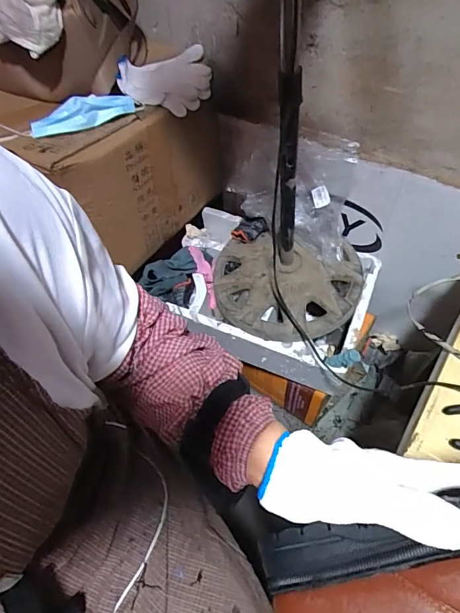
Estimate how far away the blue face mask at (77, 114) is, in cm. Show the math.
Endpoints: (30, 123), (135, 105)
Physical span ≈ 16.8 cm
Span in pixels = √((135 - 30)² + (123 - 105)²) = 107 px
Focal length ≈ 410 px
Distance = focal length · physical span / span in pixels = 410 · 16.8 / 107 = 64.4 cm
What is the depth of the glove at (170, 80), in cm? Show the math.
Endpoints: (117, 79), (211, 79)
Physical span ≈ 16.4 cm
Span in pixels = 211 - 117 = 94 px
Distance = focal length · physical span / span in pixels = 410 · 16.4 / 94 = 71.5 cm
